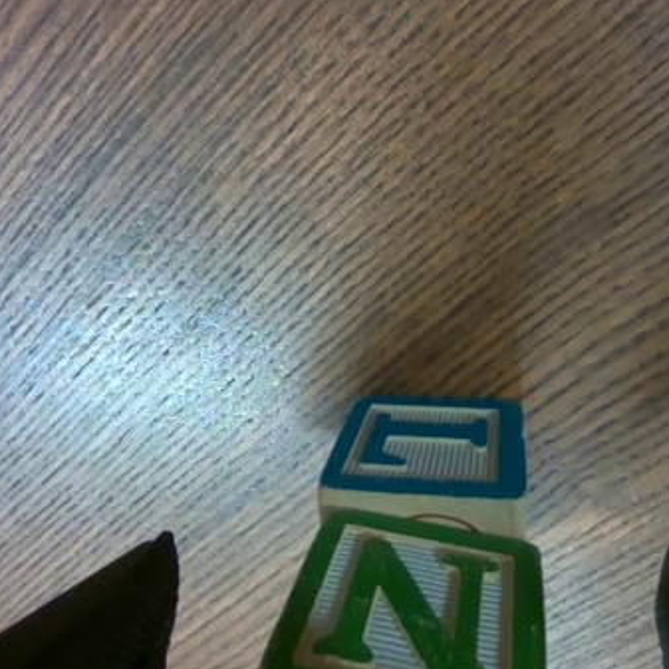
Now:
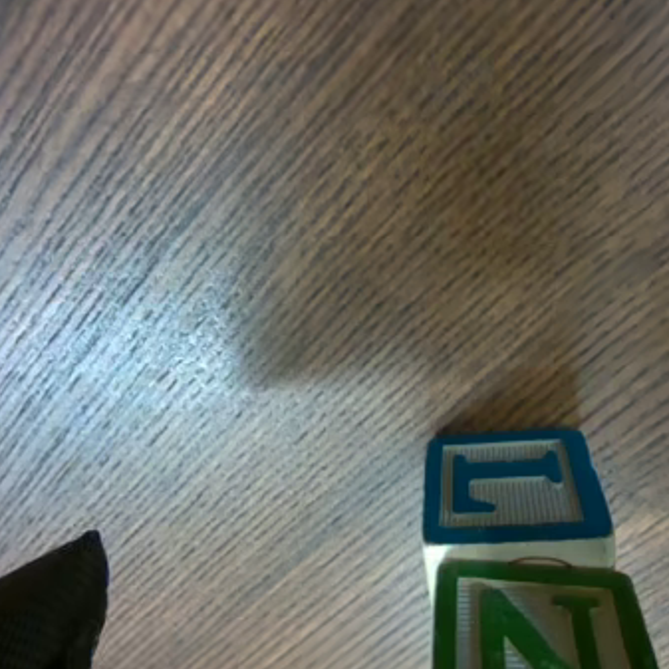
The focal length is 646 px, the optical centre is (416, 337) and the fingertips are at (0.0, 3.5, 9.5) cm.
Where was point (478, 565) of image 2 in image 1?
[373, 516]
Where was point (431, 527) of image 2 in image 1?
[332, 473]
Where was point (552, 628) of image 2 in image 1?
[436, 585]
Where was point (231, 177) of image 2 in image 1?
[175, 91]
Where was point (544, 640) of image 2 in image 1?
[423, 595]
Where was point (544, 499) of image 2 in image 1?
[463, 460]
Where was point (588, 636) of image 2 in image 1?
[474, 598]
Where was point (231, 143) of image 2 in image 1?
[177, 55]
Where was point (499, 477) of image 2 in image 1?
[420, 436]
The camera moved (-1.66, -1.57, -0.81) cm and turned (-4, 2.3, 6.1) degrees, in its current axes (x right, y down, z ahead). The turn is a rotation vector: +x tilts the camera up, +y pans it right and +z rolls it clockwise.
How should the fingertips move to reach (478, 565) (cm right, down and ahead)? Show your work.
Match in image 1: (373, 516)
Lens distortion: small
With the camera's turn undone = (373, 516) rotated by (4, -2.3, -6.1) degrees = (365, 474)
Shift in x = 365 - 478 = -113 px
Pixels from centre = 365 - 416 = -51 px
Depth = (focal length * move right - pixels from centre * move ahead) / shift = (646 * (-1.66) - (-51) * (-0.81)) / (-113) = (-1072.36 - 41.31) / (-113) = -1113.67 / (-113) = 9.9 cm
Right of the camera = (x - centre x) * depth / focal length = (478 - 416) * 9.9 / 646 = 1.0 cm
Down from the camera = (y - centre y) * depth / focal length = (565 - 337) * 9.9 / 646 = 3.5 cm
Offset = (right, down, depth) - fingertips = (1.0, 3.5, 9.9) - (0.0, 3.5, 9.5) = (1.0, 0.0, 0.4) cm
Is that point where the fingertips would close? yes
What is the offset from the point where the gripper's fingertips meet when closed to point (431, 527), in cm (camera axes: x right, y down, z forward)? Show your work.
Match in image 1: (332, 473)
Lens distortion: small
With the camera's turn undone = (332, 473) rotated by (4, -2.3, -6.1) degrees = (319, 437)
Shift in x = 319 - 431 = -112 px
Pixels from centre = 319 - 416 = -97 px
Depth = (focal length * move right - pixels from centre * move ahead) / shift = (646 * (-1.66) - (-97) * (-0.81)) / (-112) = (-1072.36 - 78.57) / (-112) = -1150.93 / (-112) = 10.3 cm
Right of the camera = (x - centre x) * depth / focal length = (431 - 416) * 10.3 / 646 = 0.2 cm
Down from the camera = (y - centre y) * depth / focal length = (527 - 337) * 10.3 / 646 = 3.0 cm
Offset = (right, down, depth) - fingertips = (0.2, 3.0, 10.3) - (0.0, 3.5, 9.5) = (0.2, -0.5, 0.8) cm
Is that point where the fingertips would close? maybe
